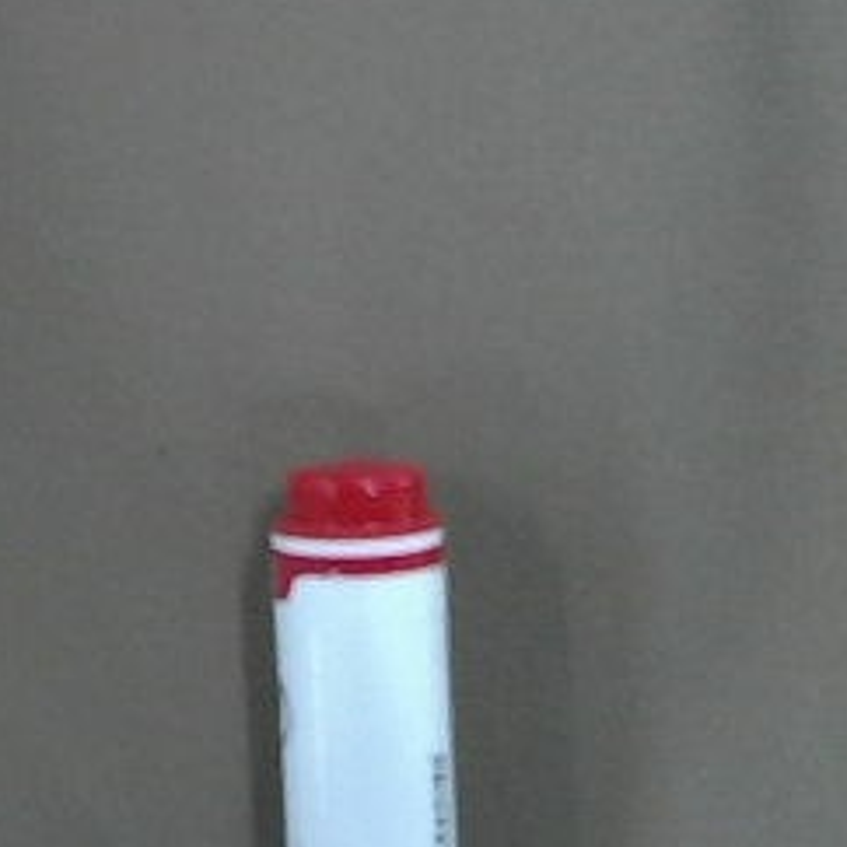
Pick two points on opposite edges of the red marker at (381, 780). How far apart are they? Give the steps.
True span ≈ 1.5 cm
Edges: (282, 784), (453, 778)
Span in pixels = √((453 − 282)² + (784 − 778)²) = 171 px
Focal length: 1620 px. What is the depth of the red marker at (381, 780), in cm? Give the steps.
Depth = focal length × true span ÷ span in pixels = 1620 × 1.5 ÷ 171 = 14.2 cm
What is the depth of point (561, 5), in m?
0.15
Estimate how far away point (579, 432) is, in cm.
15.4
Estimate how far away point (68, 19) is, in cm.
15.6
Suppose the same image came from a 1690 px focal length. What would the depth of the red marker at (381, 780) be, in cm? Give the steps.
Depth = focal length × true span ÷ span in pixels = 1690 × 1.5 ÷ 171 = 14.8 cm
